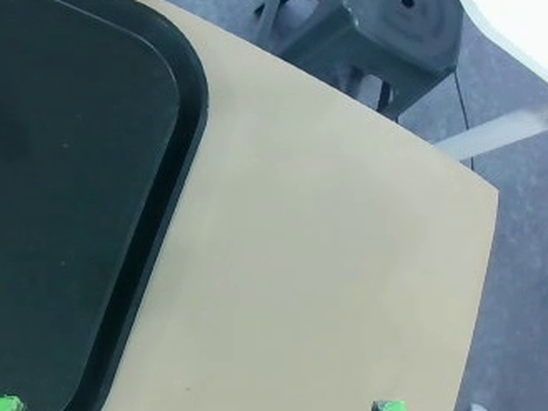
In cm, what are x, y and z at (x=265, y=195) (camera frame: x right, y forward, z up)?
(-0.5, 36.3, 0.6)

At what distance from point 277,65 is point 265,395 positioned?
0.674ft

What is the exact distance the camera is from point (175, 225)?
1.100 ft

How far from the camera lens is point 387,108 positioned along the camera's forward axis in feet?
3.85

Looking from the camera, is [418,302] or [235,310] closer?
[235,310]

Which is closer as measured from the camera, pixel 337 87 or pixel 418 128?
pixel 337 87

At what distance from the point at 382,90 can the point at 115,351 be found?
3.198 feet

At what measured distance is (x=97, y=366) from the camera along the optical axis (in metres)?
0.29

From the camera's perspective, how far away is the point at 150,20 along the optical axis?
0.34 m

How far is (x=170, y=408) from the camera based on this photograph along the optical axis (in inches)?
12.42

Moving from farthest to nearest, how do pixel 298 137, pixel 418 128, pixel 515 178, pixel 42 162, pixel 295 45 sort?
pixel 515 178 → pixel 418 128 → pixel 295 45 → pixel 298 137 → pixel 42 162

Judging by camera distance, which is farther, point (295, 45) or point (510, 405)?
point (510, 405)

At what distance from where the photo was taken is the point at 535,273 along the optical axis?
5.255 ft

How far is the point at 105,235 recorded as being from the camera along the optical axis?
31.3 centimetres

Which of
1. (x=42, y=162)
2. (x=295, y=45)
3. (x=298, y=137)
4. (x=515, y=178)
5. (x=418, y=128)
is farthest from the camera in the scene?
(x=515, y=178)

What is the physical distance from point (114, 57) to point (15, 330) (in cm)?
16.2

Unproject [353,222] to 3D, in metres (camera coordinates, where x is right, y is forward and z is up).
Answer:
(0.052, 0.386, -0.010)

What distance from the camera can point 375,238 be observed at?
15.40 inches

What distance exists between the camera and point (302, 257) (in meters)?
0.37

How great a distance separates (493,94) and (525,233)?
0.40 meters

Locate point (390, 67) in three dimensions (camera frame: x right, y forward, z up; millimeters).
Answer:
(215, 1076, 253)

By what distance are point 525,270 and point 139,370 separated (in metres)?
1.50

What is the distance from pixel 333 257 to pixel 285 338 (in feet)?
0.20
